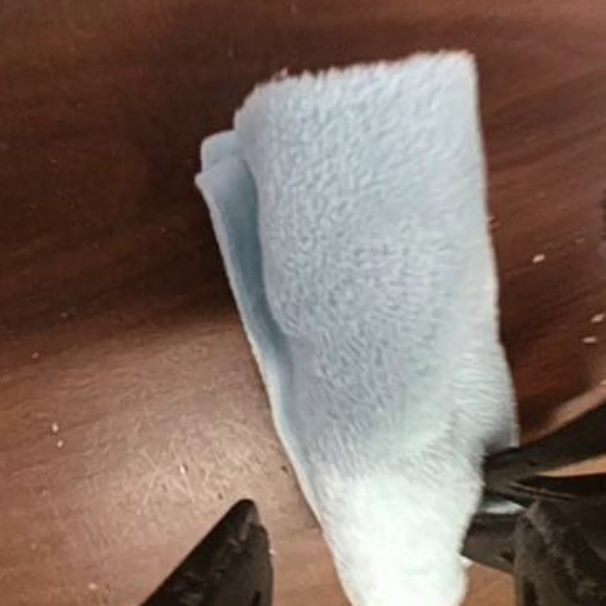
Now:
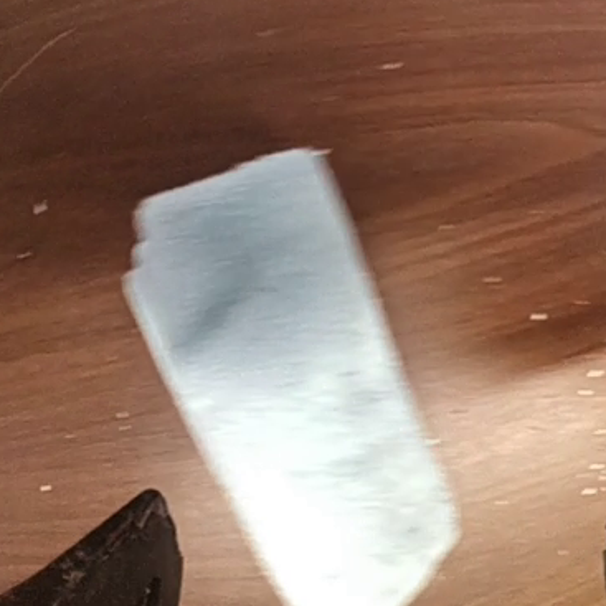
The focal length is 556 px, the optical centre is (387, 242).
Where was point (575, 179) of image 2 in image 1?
[566, 102]
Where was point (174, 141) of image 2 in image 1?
[98, 66]
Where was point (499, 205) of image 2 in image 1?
[491, 132]
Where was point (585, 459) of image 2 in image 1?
hidden
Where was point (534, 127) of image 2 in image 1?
[521, 46]
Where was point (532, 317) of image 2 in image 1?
[535, 259]
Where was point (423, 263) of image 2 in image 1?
hidden
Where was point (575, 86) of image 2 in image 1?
[559, 3]
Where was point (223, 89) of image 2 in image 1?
[160, 1]
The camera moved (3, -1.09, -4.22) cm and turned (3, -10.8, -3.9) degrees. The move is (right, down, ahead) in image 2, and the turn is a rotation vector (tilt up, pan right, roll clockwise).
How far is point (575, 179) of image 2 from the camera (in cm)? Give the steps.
In image 1: (566, 102)
Lens distortion: too large to triangulate
Depth by eye: about 23.9 cm
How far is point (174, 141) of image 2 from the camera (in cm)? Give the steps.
In image 1: (98, 66)
Lens distortion: too large to triangulate
Depth by eye: about 21.2 cm
